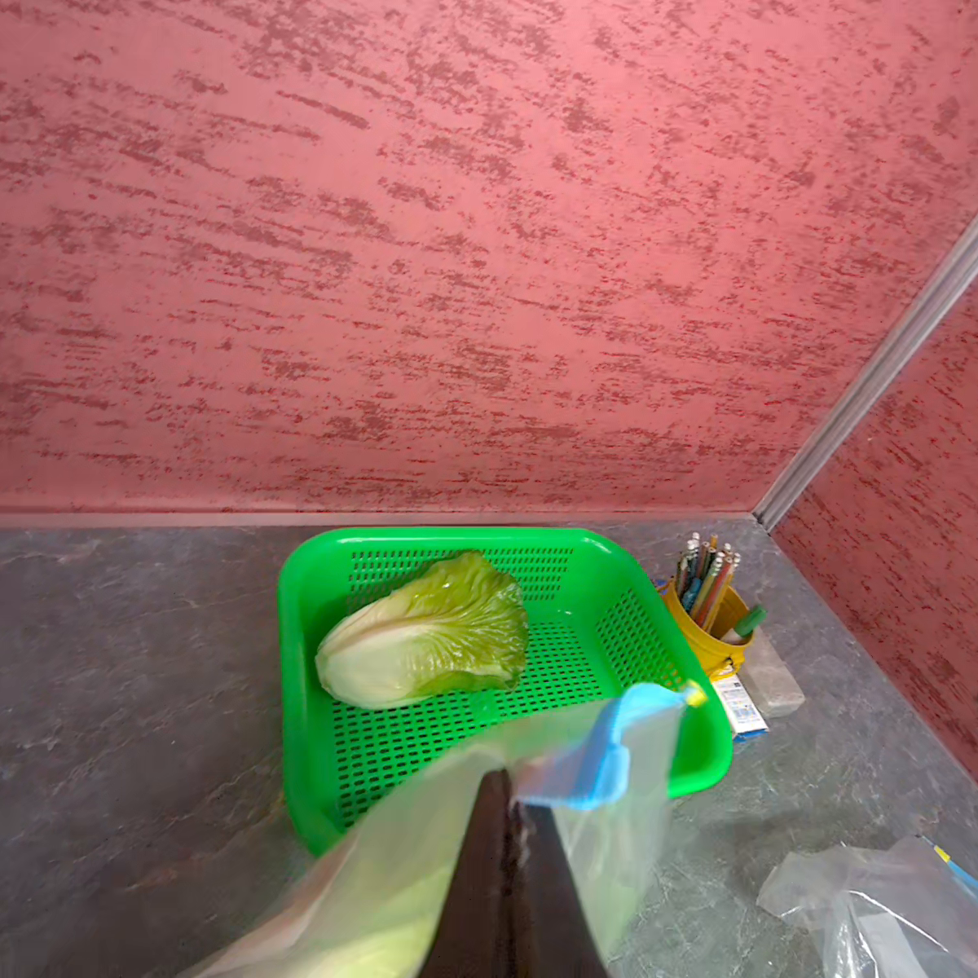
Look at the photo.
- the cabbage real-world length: 175 mm.
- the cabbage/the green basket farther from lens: The green basket.
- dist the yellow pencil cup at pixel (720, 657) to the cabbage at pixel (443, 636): 285 mm.
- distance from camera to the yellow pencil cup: 552 mm.
